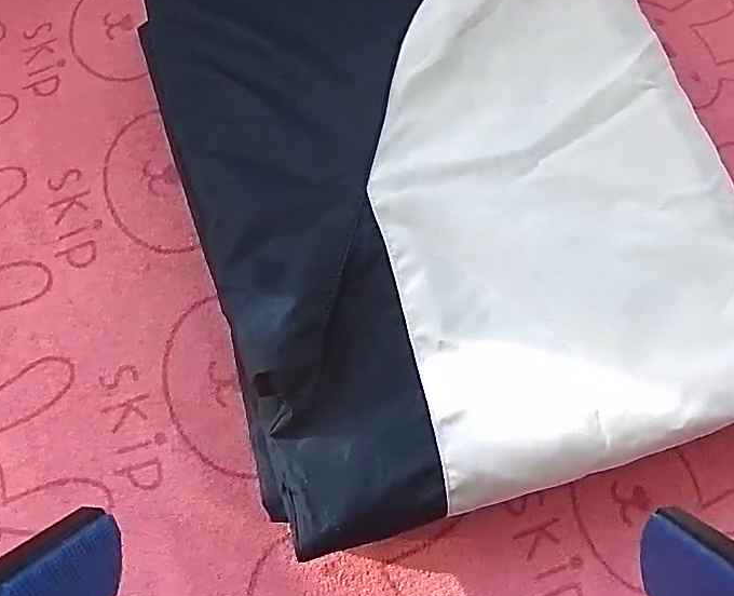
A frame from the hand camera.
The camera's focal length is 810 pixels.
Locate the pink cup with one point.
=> Not in frame
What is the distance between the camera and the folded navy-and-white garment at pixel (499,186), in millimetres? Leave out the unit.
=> 307
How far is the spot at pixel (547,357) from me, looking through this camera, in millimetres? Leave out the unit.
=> 281
